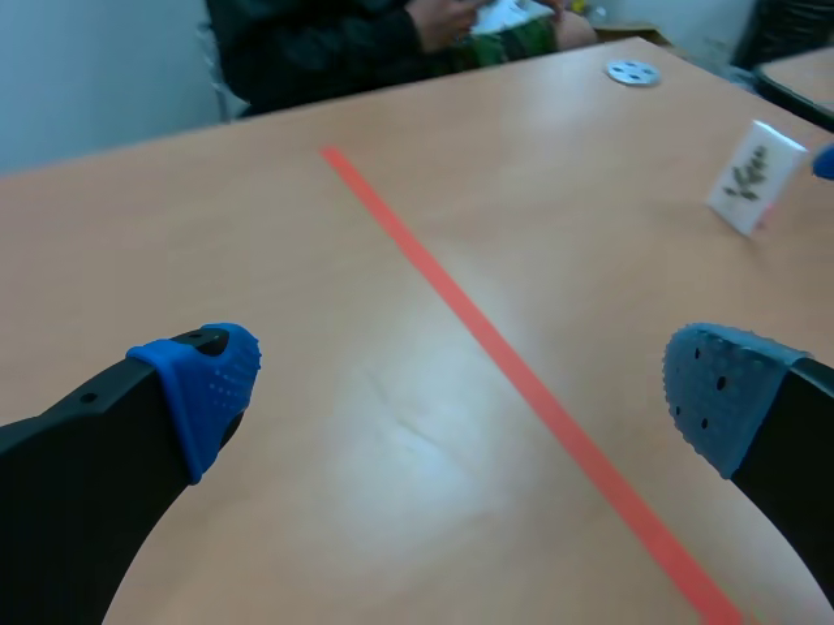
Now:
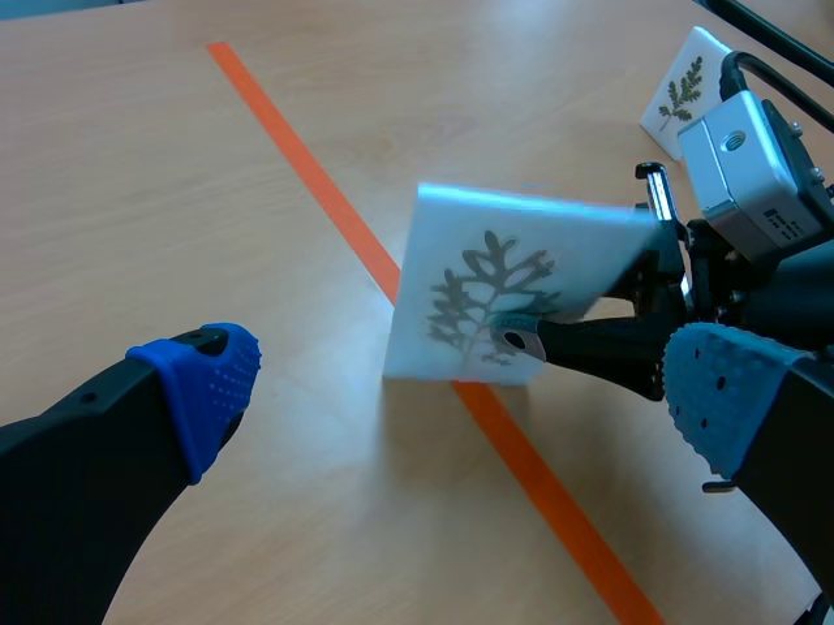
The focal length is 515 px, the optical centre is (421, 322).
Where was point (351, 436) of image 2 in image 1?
[476, 490]
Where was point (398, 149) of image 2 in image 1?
[492, 234]
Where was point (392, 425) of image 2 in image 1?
[512, 479]
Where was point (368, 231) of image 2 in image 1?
[473, 306]
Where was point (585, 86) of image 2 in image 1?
[652, 172]
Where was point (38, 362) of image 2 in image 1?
hidden
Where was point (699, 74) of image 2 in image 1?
[762, 161]
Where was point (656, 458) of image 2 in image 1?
[760, 515]
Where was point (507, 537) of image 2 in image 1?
[627, 585]
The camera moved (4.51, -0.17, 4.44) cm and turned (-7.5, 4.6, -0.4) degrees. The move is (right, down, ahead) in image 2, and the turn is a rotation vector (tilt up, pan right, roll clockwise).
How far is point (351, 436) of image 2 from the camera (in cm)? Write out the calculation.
In image 1: (476, 490)
Lens distortion: small
Without the rotation = (476, 490) rotated by (7.5, -4.6, 0.4) degrees = (432, 418)
Shift in x = 432 - 351 = 81 px
Pixels from centre = 432 - 421 = 11 px
Depth = (focal length · move right - pixels from centre · move ahead) / shift = (515 · 4.51 - 11 · 4.44) / 81 = (2322.65 - 48.84) / 81 = 2273.81 / 81 = 28.1 cm
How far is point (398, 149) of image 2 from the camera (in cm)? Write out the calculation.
In image 1: (492, 234)
Lens distortion: small
Without the rotation = (492, 234) rotated by (7.5, -4.6, 0.4) degrees = (453, 164)
Shift in x = 453 - 398 = 55 px
Pixels from centre = 453 - 421 = 32 px
Depth = (focal length · move right - pixels from centre · move ahead) / shift = (515 · 4.51 - 32 · 4.44) / 55 = (2322.65 - 142.08) / 55 = 2180.57 / 55 = 39.6 cm
